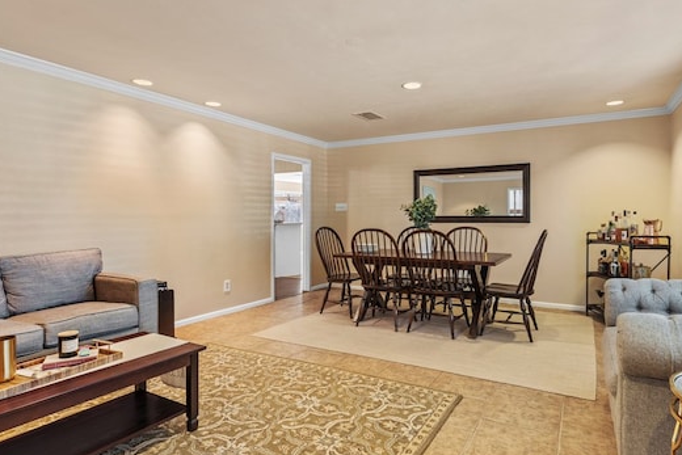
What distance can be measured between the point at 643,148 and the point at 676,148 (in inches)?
15.7

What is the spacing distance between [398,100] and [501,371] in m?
2.69

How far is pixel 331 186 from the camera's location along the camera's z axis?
6.60 m

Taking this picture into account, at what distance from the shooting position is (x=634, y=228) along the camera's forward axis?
433cm

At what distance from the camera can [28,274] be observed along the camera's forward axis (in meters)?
3.12

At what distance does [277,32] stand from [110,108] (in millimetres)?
2041

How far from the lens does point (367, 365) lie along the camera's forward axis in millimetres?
3163

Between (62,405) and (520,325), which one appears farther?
(520,325)

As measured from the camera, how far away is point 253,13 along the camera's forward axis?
7.88 feet

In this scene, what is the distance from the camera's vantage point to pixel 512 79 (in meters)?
3.40

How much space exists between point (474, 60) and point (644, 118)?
2.71 meters

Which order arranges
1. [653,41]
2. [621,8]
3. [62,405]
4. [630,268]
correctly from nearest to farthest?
[62,405]
[621,8]
[653,41]
[630,268]

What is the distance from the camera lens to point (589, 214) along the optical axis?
4.66m

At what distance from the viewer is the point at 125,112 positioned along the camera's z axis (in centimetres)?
394

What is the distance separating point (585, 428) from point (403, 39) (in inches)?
101

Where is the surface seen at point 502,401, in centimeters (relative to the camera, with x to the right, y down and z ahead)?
(100, 107, 251)

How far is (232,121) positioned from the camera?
16.3 feet

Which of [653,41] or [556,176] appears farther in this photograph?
[556,176]

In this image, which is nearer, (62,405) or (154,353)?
(62,405)

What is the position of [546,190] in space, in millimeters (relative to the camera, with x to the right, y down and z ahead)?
(2535, -455, 4907)

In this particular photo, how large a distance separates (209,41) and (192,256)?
2446mm

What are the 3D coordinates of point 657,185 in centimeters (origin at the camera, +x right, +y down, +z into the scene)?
(350, -46, 431)

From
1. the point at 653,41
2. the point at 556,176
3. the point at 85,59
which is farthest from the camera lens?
the point at 556,176
